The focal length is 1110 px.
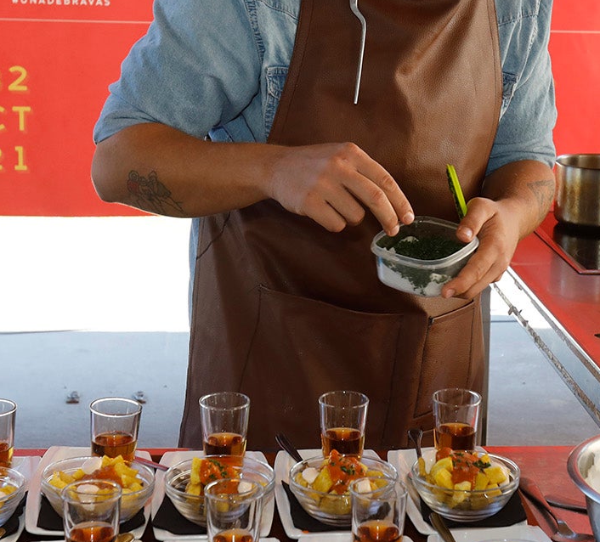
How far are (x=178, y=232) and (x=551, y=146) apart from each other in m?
2.97

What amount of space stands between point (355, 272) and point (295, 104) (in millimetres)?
305

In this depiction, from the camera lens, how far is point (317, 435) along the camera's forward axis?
6.33 feet

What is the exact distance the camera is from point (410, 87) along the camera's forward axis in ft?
6.09

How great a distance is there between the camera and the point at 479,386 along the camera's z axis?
7.25 feet

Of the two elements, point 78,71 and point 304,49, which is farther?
point 78,71

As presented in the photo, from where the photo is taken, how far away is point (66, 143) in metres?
4.54

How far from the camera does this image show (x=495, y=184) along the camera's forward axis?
2049mm

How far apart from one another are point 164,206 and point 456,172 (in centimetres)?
53

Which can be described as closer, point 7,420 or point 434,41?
point 7,420

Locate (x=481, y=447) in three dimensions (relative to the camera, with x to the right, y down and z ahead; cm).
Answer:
(25, 25, 157)

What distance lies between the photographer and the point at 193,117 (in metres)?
1.85

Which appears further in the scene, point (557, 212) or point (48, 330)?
point (48, 330)

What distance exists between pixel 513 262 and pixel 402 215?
111 cm

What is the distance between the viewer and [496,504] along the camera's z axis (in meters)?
1.39

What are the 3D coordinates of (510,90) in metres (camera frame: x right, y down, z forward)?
(0.40, -0.34, 2.07)

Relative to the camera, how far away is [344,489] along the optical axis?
1380 mm

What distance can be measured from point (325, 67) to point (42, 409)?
2498 mm

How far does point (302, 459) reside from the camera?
1534 millimetres

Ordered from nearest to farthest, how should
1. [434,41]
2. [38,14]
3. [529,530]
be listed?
[529,530] < [434,41] < [38,14]

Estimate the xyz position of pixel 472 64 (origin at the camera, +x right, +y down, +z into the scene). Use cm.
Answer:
(31, -37, 194)

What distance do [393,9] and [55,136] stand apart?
9.57ft

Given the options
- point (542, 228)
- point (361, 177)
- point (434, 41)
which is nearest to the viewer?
point (361, 177)
